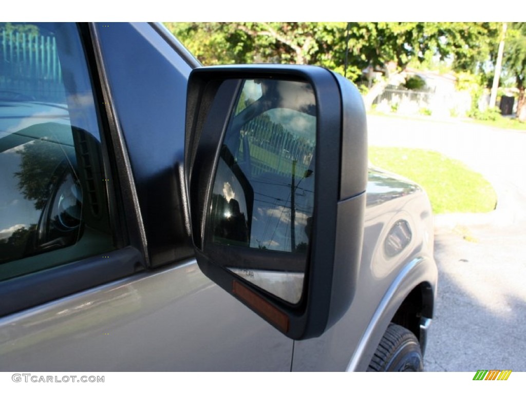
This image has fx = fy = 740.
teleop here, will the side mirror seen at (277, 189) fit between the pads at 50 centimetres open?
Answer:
yes
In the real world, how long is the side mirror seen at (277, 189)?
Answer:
31.3 centimetres
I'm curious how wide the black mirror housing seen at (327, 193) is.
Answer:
19.7 centimetres
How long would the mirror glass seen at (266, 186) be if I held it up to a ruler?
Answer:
24.0 centimetres
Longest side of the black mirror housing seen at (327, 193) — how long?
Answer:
30.1 centimetres
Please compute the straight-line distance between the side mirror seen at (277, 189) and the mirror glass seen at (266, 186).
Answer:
1.4 centimetres
